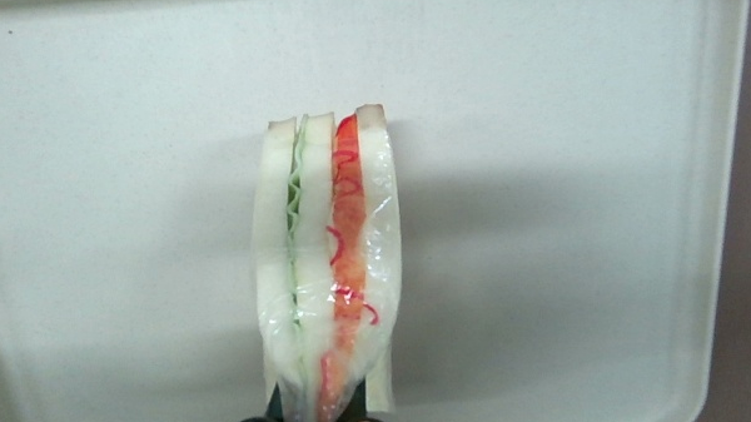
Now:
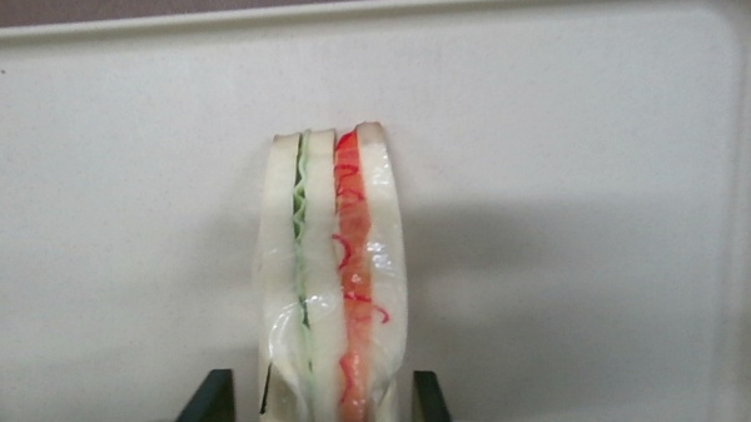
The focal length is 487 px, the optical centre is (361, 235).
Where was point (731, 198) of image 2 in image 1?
[692, 142]
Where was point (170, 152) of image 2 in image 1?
[173, 107]
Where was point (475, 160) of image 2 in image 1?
[457, 110]
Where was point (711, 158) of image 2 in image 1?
[674, 105]
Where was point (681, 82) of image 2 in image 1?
[647, 33]
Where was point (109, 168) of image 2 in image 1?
[116, 123]
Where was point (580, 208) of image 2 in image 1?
[554, 154]
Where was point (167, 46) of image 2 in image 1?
[166, 6]
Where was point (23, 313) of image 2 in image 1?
[41, 262]
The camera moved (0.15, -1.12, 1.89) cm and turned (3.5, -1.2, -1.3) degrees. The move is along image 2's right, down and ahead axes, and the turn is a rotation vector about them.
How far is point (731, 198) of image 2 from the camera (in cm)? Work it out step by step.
Same point in image 1: (692, 142)
Lens distortion: small
With the camera's turn undone = (692, 142) rotated by (-3.5, 1.2, 1.3) degrees = (706, 179)
Parallax in x = 706 - 731 = -25 px
Pixels from centre = 706 - 361 = 345 px
Depth = (focal length · move right - pixels from centre · move ahead) / parallax = (487 · 0.15 - 345 · 1.89) / (-25) = (73.05 - 652.05) / (-25) = -579 / (-25) = 23.2 cm
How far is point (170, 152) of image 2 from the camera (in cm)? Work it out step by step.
Same point in image 1: (173, 107)
Lens distortion: small
With the camera's turn undone = (173, 107) rotated by (-3.5, 1.2, 1.3) degrees = (190, 135)
Parallax in x = 190 - 170 = 20 px
Pixels from centre = 190 - 361 = -171 px
Depth = (focal length · move right - pixels from centre · move ahead) / parallax = (487 · 0.15 - (-171) · 1.89) / 20 = (73.05 - (-323.19)) / 20 = 396.24 / 20 = 19.8 cm
